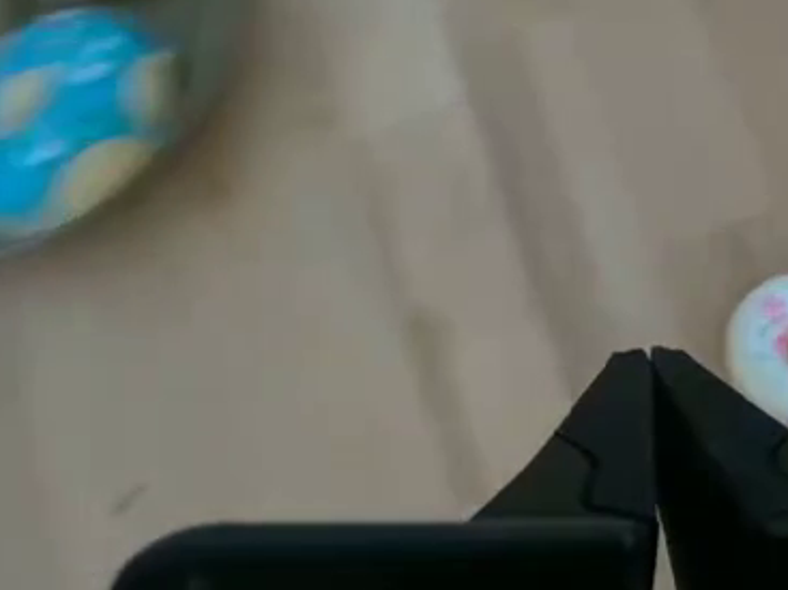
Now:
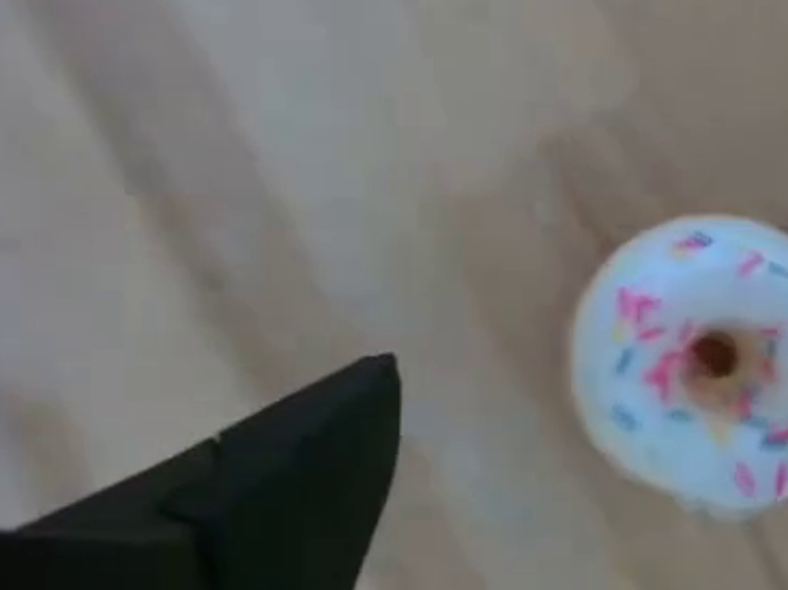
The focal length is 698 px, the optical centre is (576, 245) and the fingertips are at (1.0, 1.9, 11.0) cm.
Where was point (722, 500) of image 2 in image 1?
out of view
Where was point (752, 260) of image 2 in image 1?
out of view
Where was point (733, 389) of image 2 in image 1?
out of view
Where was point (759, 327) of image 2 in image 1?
out of view
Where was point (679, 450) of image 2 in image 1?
[786, 384]
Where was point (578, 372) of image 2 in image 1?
[734, 349]
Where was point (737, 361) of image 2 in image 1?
out of view
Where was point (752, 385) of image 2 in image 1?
out of view
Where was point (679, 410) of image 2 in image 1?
out of view
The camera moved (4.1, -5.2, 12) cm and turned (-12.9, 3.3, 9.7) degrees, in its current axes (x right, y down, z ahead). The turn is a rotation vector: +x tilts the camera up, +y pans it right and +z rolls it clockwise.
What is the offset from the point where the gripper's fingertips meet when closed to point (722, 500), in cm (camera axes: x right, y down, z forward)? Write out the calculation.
Same point in image 1: out of view, so can't triangulate
Depth by eye ≈ 11.7 cm
Right of the camera = (x − centre x) × depth ÷ focal length = (722 − 576) × 11.7 ÷ 698 = 2.4 cm
Down from the camera = (y − centre y) × depth ÷ focal length = (500 − 245) × 11.7 ÷ 698 = 4.3 cm
Offset = (right, down, depth) − fingertips = (2.4, 4.3, 11.7) − (1.0, 1.9, 11.0) = (1.4, 2.4, 0.7) cm
Between the fingers? no
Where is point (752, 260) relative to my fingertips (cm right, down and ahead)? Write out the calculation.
Same point in image 1: out of view, so can't triangulate
Depth by eye ≈ 11.6 cm
Right of the camera = (x − centre x) × depth ÷ focal length = (752 − 576) × 11.6 ÷ 698 = 2.9 cm
Down from the camera = (y − centre y) × depth ÷ focal length = (260 − 245) × 11.6 ÷ 698 = 0.2 cm
Offset = (right, down, depth) − fingertips = (2.9, 0.2, 11.6) − (1.0, 1.9, 11.0) = (1.9, -1.7, 0.6) cm
Between the fingers? maybe
